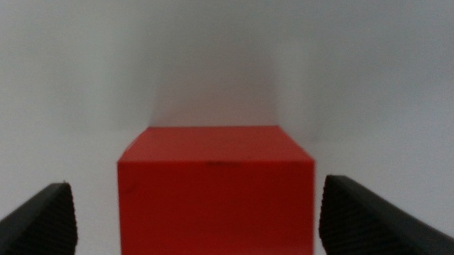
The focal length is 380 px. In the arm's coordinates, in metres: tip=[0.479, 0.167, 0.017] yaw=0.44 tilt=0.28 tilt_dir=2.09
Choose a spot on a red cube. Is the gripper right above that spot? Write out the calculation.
Red cube: pixel (216, 181)
Spot straight below the gripper: (202, 224)
Error right in the image ≈ 0.004 m
Error up in the image ≈ 0.017 m
Image right, in the arm's axes = (cos(yaw), sin(yaw)) = (cos(0.44), sin(0.44)) = (0.905, 0.426)
Image up, in the arm's axes = (-sin(yaw), cos(yaw)) = (-0.426, 0.905)
Move = error right × image right + error up × image up = 0.004 × (0.905, 0.426) + 0.017 × (-0.426, 0.905) = (-0.004, 0.017) m
Goal = tip + move = (0.479, 0.167) + (-0.004, 0.017) = (0.475, 0.184) m
Length of the move = √((-0.004)² + 0.017²) = 0.017 m
Lined up (within 0.02 m)? 0.017 < 0.02, so yes
